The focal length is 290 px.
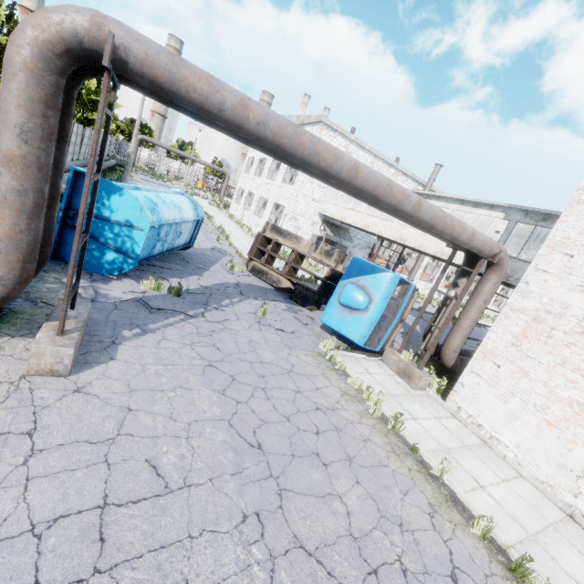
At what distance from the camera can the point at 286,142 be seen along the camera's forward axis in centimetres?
508

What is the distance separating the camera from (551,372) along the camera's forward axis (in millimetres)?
7570

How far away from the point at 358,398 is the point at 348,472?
2729mm

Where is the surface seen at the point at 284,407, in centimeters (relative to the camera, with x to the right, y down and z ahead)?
(-17, 256, 646)

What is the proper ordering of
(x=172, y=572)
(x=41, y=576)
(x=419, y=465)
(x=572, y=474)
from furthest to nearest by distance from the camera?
(x=572, y=474)
(x=419, y=465)
(x=172, y=572)
(x=41, y=576)

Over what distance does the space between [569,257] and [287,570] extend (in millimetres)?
9509

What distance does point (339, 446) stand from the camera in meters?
5.98

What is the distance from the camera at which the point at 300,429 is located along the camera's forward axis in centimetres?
601

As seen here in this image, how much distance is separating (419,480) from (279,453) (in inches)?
120

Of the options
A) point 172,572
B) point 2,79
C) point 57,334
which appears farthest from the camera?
point 57,334

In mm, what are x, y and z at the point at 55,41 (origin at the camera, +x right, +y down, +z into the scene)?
(-2848, -3012, 3512)

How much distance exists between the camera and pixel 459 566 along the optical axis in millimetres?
4516

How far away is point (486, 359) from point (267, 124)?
894 cm

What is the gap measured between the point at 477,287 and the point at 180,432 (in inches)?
387

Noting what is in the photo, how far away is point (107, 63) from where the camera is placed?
3.66 meters

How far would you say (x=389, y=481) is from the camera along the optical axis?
5.60 meters

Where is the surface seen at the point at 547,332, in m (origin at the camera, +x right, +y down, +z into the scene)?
(6.82, 1.09, 7.81)

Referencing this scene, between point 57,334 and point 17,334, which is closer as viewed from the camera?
point 57,334

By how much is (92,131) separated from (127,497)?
4400cm

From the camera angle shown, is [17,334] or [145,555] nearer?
[145,555]

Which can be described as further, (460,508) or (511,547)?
(460,508)

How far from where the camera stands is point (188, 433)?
4.89m

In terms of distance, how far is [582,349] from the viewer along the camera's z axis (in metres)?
7.17
